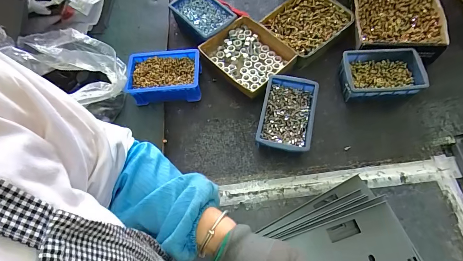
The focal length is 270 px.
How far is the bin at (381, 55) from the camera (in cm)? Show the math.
Opposite edges: (338, 77), (425, 67)
Real size ≈ 17.1 cm
Size in pixels = sqrt((425 - 338)^2 + (77 - 67)^2) = 88 px
Depth = focal length * real size / size in pixels = 270 * 17.1 / 88 = 52.5 cm
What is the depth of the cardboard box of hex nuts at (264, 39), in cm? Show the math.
Opposite edges: (200, 44), (261, 92)
Real size ≈ 16.3 cm
Size in pixels = sqrt((261 - 200)^2 + (92 - 44)^2) = 78 px
Depth = focal length * real size / size in pixels = 270 * 16.3 / 78 = 56.4 cm
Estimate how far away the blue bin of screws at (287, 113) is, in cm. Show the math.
Opposite edges: (293, 76), (281, 149)
Real size ≈ 13.9 cm
Size in pixels = sqrt((293 - 281)^2 + (149 - 76)^2) = 74 px
Depth = focal length * real size / size in pixels = 270 * 13.9 / 74 = 50.7 cm
